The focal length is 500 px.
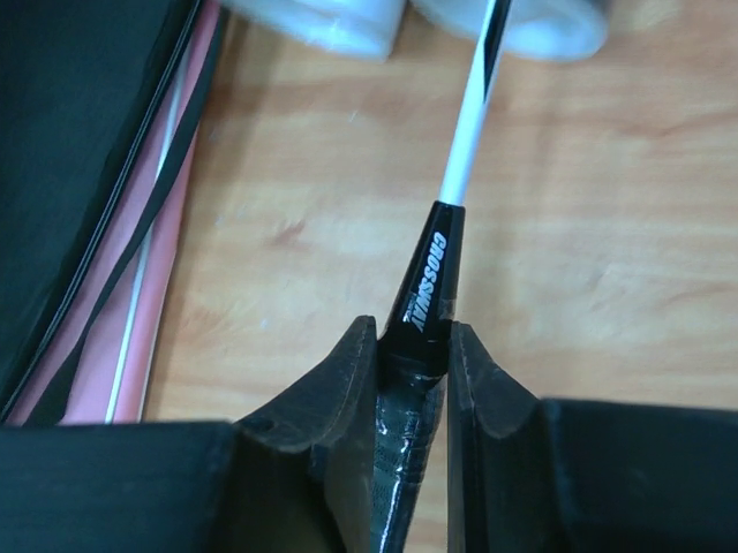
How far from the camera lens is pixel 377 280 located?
0.226m

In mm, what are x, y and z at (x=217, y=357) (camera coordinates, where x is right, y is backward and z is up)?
(-75, -256, -41)

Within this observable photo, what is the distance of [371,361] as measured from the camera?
11.1cm

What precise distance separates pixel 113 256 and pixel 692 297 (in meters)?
0.249

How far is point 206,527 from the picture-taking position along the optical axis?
1.33 inches

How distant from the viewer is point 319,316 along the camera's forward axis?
0.236m

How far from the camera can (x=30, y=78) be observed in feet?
0.752

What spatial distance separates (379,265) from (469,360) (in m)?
0.121

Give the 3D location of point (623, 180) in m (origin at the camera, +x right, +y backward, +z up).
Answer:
(0.103, -0.190, 0.039)

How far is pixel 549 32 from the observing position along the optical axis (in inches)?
7.10

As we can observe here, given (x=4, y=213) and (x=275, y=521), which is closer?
(x=275, y=521)

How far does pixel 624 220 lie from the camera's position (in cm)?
19.2

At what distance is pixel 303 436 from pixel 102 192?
0.650 ft

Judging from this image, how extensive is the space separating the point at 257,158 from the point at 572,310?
0.517 ft

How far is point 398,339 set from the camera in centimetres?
13.3

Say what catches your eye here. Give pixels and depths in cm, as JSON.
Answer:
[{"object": "table", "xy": [678, 230], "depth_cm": 18.6}, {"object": "racket handle", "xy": [426, 278], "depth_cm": 13.6}]

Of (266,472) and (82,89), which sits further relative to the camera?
(82,89)

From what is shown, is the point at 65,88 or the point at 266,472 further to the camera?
the point at 65,88
